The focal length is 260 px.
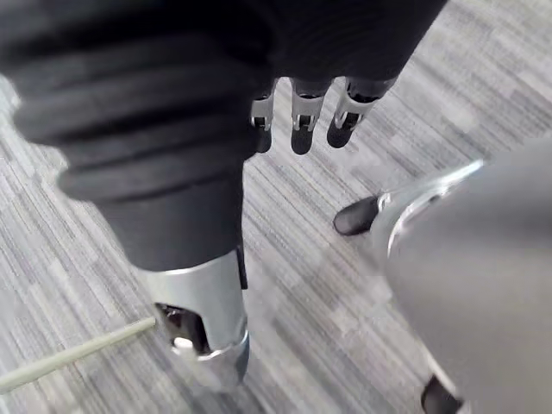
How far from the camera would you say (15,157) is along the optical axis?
0.929m

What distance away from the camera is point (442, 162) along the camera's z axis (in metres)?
0.566

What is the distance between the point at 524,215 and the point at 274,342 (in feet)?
1.865

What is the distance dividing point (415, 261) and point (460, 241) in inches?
1.17

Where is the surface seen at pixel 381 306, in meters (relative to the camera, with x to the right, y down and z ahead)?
(0.237, 0.188, 0.547)

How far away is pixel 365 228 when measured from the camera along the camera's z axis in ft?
1.797

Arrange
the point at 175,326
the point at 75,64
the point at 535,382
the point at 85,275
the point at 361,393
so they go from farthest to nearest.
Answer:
1. the point at 85,275
2. the point at 361,393
3. the point at 535,382
4. the point at 175,326
5. the point at 75,64

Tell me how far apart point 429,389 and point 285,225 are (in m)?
0.438

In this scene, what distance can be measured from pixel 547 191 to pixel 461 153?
22.30 inches

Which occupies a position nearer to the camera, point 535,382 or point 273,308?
point 535,382

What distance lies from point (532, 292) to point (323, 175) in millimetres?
544

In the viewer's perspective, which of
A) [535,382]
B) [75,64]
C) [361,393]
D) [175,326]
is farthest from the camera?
[361,393]

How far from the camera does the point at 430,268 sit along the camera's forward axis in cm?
13.8

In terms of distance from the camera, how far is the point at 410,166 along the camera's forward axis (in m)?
0.580

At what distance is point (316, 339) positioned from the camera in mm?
567

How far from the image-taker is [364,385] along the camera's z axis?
53.3 cm

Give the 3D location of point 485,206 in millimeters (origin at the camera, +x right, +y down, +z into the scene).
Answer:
(100, -5, 120)

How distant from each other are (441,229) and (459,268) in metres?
0.023

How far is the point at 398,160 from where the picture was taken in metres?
0.588

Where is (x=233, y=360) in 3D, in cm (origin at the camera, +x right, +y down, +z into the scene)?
(-1.0, 4.1, 7.4)

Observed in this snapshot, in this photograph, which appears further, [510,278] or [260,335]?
[260,335]

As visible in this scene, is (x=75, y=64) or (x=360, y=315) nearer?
(x=75, y=64)

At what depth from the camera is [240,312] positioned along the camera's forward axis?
0.068 meters
